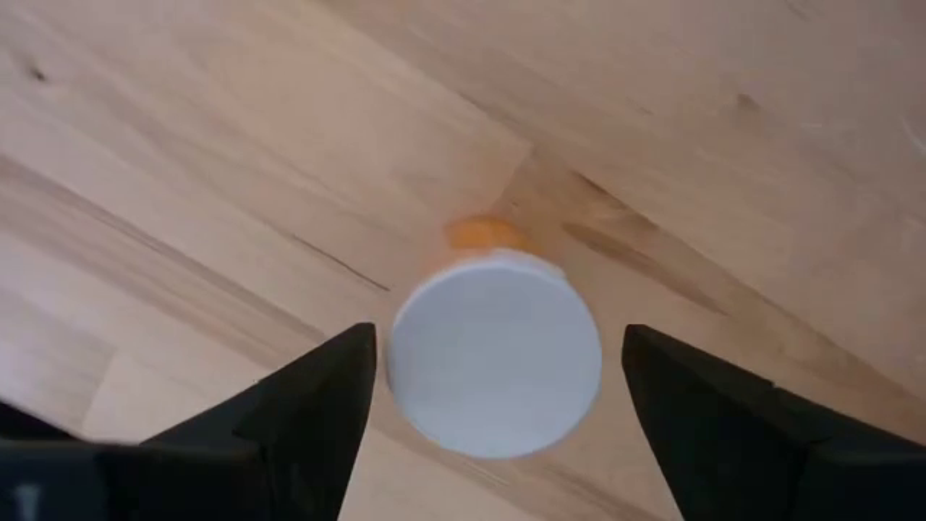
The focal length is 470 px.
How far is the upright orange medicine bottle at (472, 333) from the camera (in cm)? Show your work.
True size ≈ 4.4 cm
Edge pixels: (409, 296), (590, 403)
Size in the image = √((590 - 409)² + (403 - 296)²) = 210 px
Depth = focal length × true size / size in the image = 470 × 4.4 / 210 = 9.8 cm
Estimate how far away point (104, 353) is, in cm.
17.2
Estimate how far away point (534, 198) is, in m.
0.152
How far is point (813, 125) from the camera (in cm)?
14.4
